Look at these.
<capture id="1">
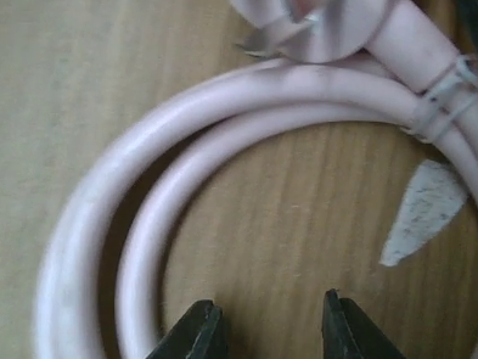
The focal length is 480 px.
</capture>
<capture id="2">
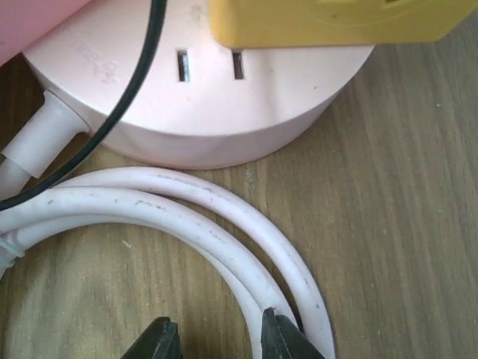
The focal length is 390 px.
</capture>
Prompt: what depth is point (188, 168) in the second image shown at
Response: Roughly 110 millimetres

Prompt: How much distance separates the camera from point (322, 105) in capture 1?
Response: Roughly 100 millimetres

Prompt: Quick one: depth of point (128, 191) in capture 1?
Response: Roughly 103 millimetres

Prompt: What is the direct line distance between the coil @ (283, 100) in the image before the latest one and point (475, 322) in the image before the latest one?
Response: Roughly 64 millimetres

